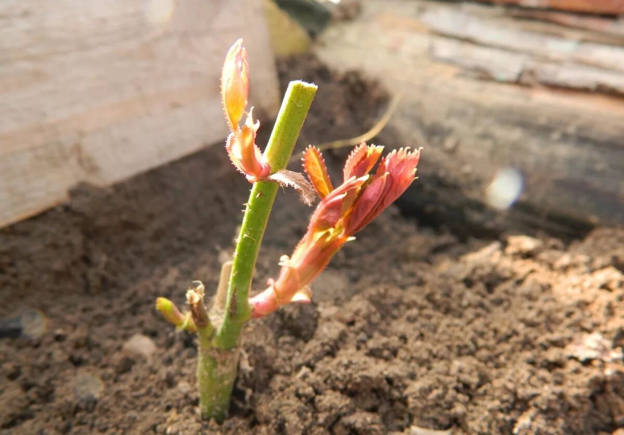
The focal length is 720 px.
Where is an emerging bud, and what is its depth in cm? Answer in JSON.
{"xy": [337, 216], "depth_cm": 16.7}
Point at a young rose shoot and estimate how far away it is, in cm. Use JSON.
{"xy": [306, 254], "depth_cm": 17.7}
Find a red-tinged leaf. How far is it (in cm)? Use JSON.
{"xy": [235, 84], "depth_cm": 15.7}
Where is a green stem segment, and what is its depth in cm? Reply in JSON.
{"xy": [244, 260], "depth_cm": 18.1}
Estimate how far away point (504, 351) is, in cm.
23.7
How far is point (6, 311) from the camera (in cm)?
24.5
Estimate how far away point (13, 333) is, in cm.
23.8
